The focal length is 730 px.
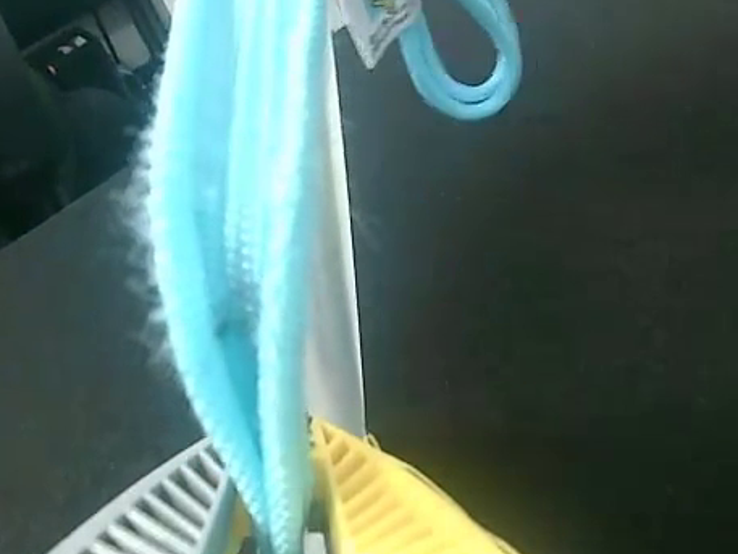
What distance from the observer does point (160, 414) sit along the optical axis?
354mm

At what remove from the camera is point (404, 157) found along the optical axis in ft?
1.404

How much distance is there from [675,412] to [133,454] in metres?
0.237

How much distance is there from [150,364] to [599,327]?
22.2 cm

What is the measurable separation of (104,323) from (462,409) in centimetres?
21.8

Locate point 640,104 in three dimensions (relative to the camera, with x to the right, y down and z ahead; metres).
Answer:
(0.141, -0.090, 0.394)

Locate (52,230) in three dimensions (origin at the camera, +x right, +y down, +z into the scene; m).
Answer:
(-0.214, -0.032, 0.490)

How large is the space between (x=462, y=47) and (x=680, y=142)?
160 millimetres

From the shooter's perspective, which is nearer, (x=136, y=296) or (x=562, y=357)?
(x=562, y=357)

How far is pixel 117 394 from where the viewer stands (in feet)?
1.217

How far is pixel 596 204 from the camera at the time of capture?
0.358 meters

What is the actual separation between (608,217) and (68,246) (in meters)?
0.330

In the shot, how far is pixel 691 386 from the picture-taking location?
0.933 feet

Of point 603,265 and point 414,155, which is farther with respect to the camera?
point 414,155

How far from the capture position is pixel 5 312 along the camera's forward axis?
0.448 metres

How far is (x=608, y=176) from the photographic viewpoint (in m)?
0.368

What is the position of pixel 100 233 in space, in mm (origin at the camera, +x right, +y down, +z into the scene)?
(-173, -28, 470)

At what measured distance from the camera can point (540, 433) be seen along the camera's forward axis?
0.289 meters

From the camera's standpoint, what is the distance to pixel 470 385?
31.3cm

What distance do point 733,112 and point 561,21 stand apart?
0.137 m

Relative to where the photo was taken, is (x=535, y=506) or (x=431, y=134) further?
(x=431, y=134)
